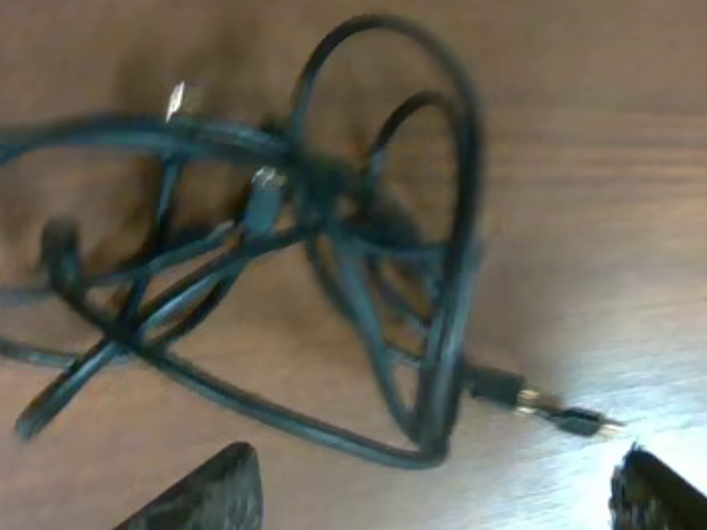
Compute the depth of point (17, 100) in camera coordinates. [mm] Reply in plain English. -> About 274 mm from the camera.
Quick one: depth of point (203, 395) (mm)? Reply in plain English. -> The depth is 286 mm.
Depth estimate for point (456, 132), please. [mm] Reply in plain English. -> I'd say 314 mm.
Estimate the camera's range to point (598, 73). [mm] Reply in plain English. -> It's roughly 334 mm from the lens.
